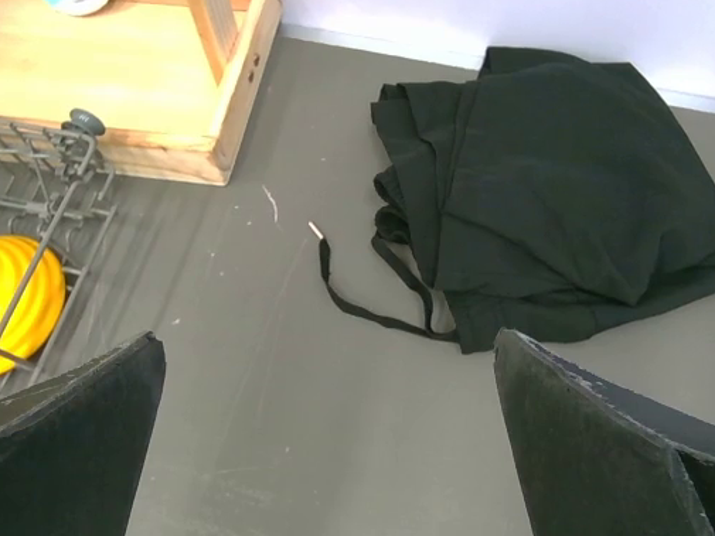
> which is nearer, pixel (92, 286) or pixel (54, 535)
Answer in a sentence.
Between pixel (92, 286) and pixel (54, 535), the one closer to the camera is pixel (54, 535).
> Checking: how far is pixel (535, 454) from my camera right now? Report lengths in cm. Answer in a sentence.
The distance between the lens and pixel (535, 454) is 12.2 centimeters.
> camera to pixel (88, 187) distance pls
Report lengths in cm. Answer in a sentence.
The z-distance from the camera to pixel (88, 187) is 51.0 centimeters.
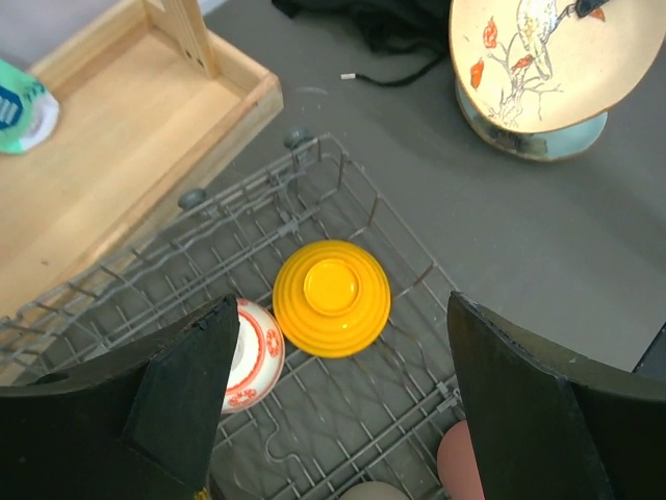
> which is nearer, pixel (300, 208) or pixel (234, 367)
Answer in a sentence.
Between pixel (300, 208) and pixel (234, 367), the one closer to the camera is pixel (234, 367).
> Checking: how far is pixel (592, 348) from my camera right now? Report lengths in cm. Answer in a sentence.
The distance between the lens and pixel (592, 348) is 44.3 centimeters.
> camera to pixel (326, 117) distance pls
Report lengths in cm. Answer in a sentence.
The z-distance from the camera to pixel (326, 117) is 52.4 centimeters.
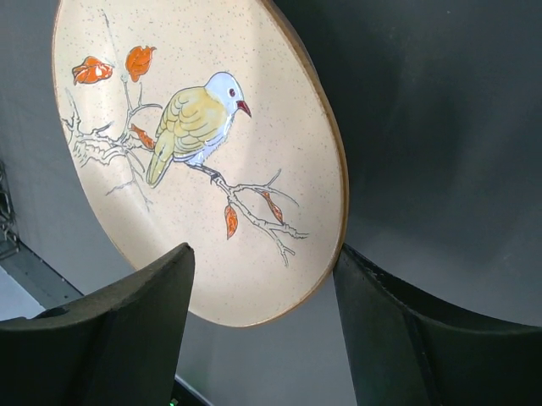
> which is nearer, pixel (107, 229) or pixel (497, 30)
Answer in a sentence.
Between pixel (107, 229) and pixel (497, 30), the one closer to the camera is pixel (497, 30).
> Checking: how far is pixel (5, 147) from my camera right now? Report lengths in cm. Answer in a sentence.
The distance between the lens and pixel (5, 147) is 38.5 centimeters.
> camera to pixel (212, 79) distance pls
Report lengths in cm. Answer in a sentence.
The z-distance from the camera to pixel (212, 79) is 16.0 centimeters.
